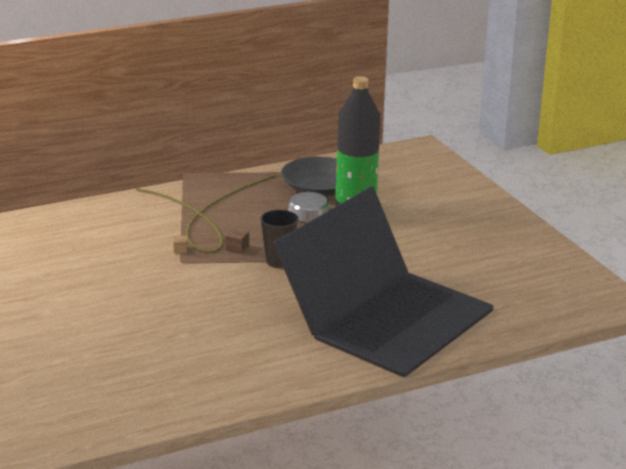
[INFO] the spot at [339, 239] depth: 9 ft
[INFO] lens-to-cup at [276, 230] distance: 9 ft
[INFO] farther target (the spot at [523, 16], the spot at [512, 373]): the spot at [523, 16]
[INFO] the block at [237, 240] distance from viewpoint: 9 ft
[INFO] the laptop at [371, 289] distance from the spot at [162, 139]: 3 ft
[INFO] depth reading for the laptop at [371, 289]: 9 ft
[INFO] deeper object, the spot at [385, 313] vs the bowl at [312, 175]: the bowl at [312, 175]
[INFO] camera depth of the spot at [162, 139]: 11 ft
